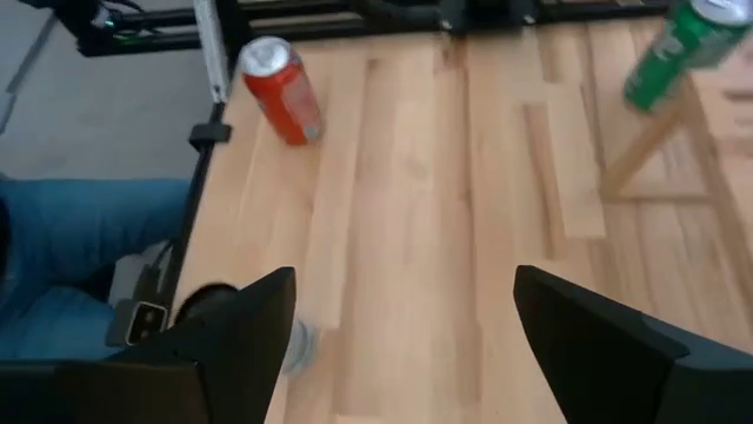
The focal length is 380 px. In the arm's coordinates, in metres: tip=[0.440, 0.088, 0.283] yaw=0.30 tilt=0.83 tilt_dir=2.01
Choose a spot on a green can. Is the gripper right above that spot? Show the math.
Green can: at (707, 24)
Where the gripper would land: (431, 366)
Offset right in the image ~ 0.266 m
Offset up in the image ~ 0.270 m
Image right, in the arm's axes = (cos(yaw), sin(yaw)) = (cos(0.30), sin(0.30)) = (0.955, 0.296)
Image up, in the arm's axes = (-sin(yaw), cos(yaw)) = (-0.296, 0.955)
Move = offset right * image right + offset up * image up = 0.266 * (0.955, 0.296) + 0.270 * (-0.296, 0.955) = (0.174, 0.337) m
Target = tip + move = (0.440, 0.088) + (0.174, 0.337) = (0.614, 0.425) m
Distance to move = sqrt(0.174**2 + 0.337**2) = 0.379 m
Lined up (within 0.02 m)? 0.379 >= 0.02, so no
